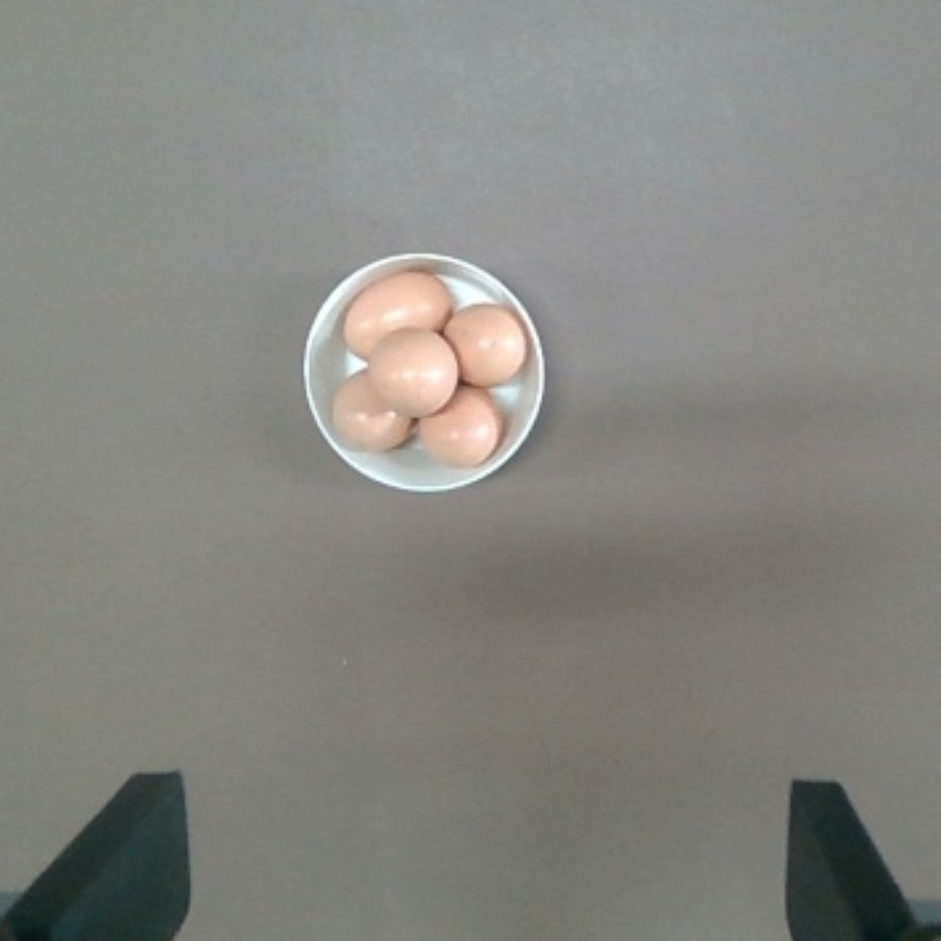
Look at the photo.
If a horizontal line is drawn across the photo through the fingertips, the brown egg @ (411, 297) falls above it.
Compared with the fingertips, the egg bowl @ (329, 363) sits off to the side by 108mm left.
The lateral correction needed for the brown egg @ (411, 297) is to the left.
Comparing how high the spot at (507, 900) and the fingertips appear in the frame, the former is lower.
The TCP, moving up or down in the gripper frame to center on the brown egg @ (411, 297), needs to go 86mm up.
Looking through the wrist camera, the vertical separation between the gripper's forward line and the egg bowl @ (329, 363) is 53mm up.
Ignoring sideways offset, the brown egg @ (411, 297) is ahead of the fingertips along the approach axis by 362mm.
